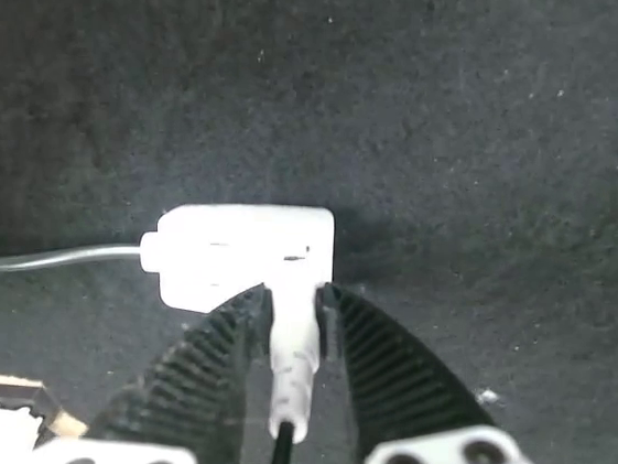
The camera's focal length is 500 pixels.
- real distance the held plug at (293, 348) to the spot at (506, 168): 6.5 cm
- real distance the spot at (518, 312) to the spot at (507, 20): 7.7 cm
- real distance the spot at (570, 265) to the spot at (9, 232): 16.1 cm
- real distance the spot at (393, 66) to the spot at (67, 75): 7.7 cm
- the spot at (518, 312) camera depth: 13.6 cm
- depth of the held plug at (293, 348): 12.2 cm
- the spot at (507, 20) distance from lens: 9.5 cm
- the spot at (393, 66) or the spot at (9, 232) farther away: The spot at (9, 232)
